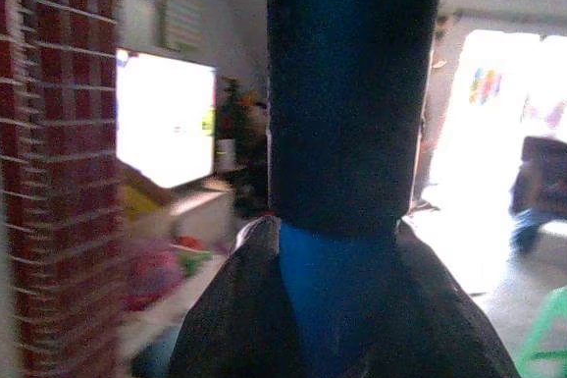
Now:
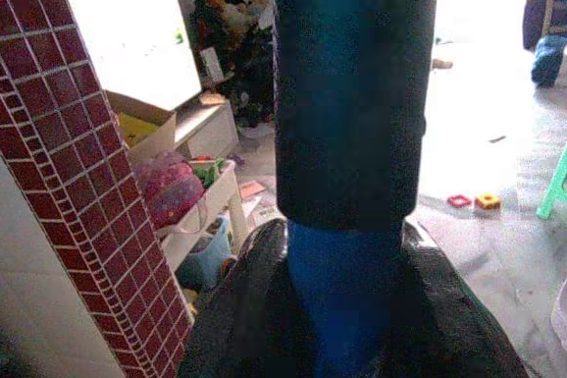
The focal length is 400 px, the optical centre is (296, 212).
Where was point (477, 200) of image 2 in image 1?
hidden
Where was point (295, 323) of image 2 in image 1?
on the gripper
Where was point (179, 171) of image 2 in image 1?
[165, 257]
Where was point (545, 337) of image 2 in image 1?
out of view
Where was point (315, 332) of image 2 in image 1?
on the gripper
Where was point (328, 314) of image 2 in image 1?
on the gripper
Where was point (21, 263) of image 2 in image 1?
out of view
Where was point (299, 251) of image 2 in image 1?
on the gripper
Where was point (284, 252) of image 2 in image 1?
on the gripper
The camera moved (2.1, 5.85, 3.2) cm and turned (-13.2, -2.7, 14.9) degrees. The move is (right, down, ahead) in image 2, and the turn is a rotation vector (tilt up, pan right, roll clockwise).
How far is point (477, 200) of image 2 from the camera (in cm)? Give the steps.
In image 1: hidden, so can't triangulate
Depth ~ 150.5 cm
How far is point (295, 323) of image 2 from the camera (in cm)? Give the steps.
In image 1: it moves with the camera, so can't triangulate
Depth ~ 6.7 cm
